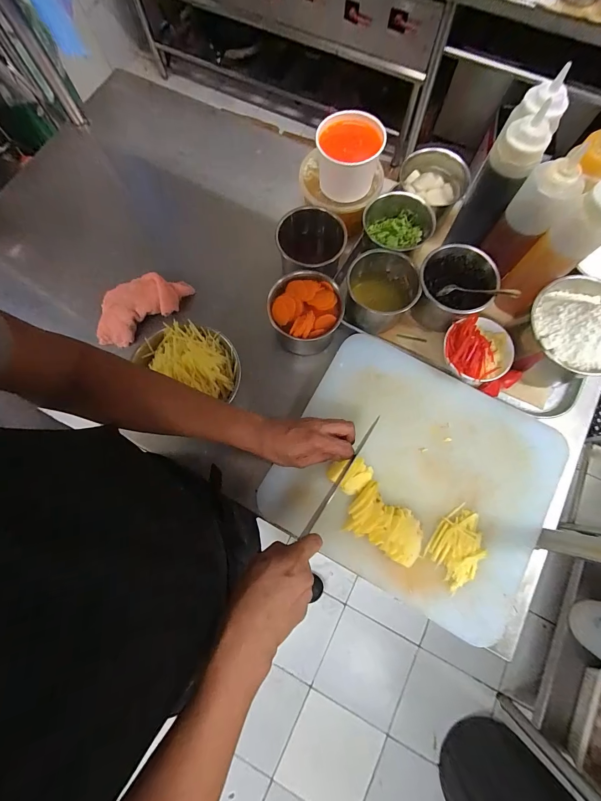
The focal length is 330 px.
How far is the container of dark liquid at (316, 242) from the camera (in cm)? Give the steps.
Endpoints: (275, 241), (347, 241)
Physical size ≈ 13.3 cm
Size in the image = 347 - 275 = 72 px
Depth = focal length × physical size / size in the image = 330 × 13.3 / 72 = 61.0 cm
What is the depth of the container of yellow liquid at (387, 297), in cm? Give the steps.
Endpoints: (378, 249), (378, 335)
Physical size ≈ 14.7 cm
Size in the image = 335 - 249 = 86 px
Depth = focal length × physical size / size in the image = 330 × 14.7 / 86 = 56.4 cm
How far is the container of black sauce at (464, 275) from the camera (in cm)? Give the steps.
Endpoints: (421, 285), (500, 285)
Physical size ≈ 13.3 cm
Size in the image = 500 - 421 = 79 px
Depth = focal length × physical size / size in the image = 330 × 13.3 / 79 = 55.6 cm
